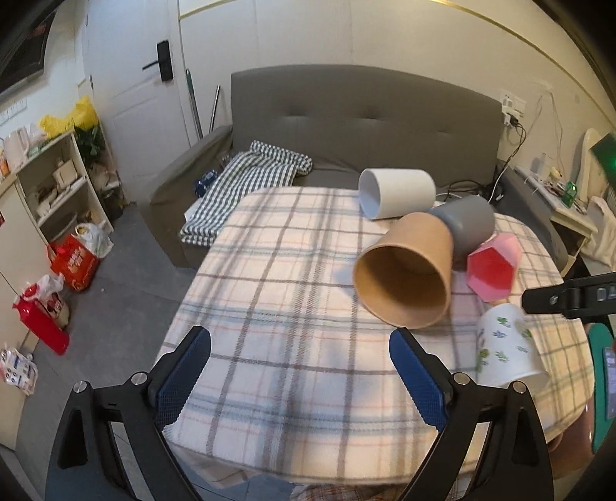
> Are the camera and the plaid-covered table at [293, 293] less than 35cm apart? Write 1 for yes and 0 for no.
1
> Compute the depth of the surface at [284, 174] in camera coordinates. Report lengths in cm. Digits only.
76.2
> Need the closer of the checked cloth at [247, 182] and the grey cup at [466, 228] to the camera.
grey cup
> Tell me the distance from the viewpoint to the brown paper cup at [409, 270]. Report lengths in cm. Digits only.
25.4
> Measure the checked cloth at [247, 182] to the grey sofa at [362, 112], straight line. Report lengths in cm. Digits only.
52.0
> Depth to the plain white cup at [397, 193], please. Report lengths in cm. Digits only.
28.7
